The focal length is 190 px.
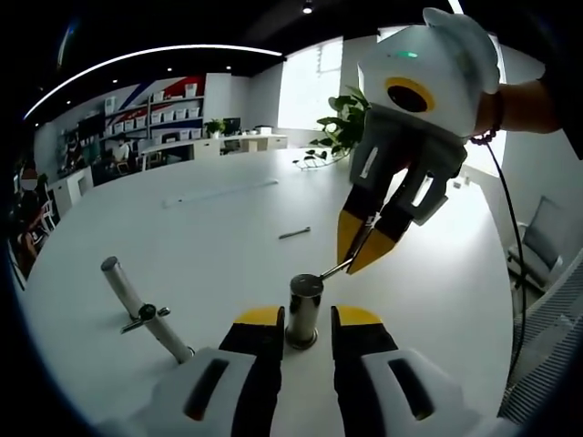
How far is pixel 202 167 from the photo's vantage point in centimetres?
65.6

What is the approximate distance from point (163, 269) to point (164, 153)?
4473 mm

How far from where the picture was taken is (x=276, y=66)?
3.559 metres

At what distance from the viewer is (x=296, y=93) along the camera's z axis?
10.986 ft

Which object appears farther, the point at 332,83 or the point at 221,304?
the point at 332,83

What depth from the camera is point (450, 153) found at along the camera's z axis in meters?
0.096

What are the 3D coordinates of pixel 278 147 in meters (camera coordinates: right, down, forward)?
(-0.432, -1.301, 3.171)

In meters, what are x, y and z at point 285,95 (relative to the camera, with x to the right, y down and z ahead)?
(-0.389, -2.812, 3.611)

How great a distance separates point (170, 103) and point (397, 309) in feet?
18.066

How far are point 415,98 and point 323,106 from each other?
3489 mm

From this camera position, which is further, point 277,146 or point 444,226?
point 277,146

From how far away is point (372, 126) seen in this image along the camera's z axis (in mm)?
127

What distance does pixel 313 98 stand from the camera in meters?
3.060

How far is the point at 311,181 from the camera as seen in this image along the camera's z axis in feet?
1.765

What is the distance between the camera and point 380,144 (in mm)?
126

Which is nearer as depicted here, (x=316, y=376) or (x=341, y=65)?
(x=316, y=376)

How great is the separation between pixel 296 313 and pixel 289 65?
480.9cm
